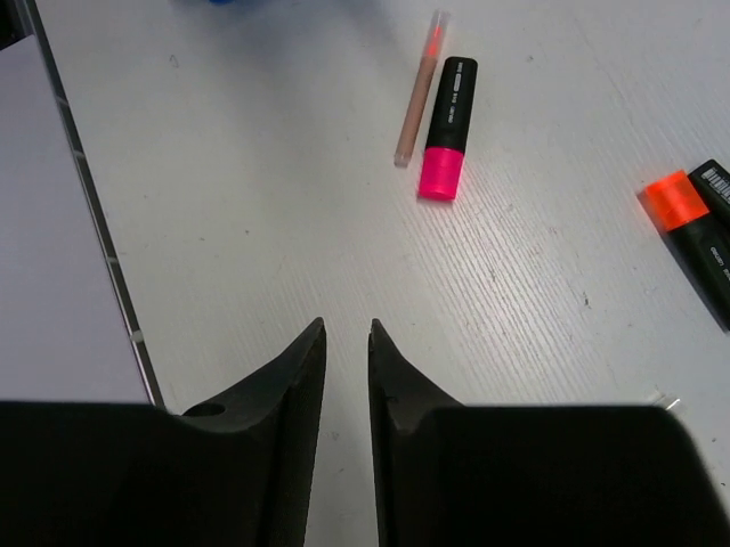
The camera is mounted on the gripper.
Determine the physical width of the pink-capped highlighter located at (x=439, y=176). Report lengths in centimeters. Answer: I'd say 2.6 centimeters.
Please report the distance between the lens and the orange cap located at (x=675, y=199). Report lengths in centimeters. Answer: Close to 27.9 centimeters.
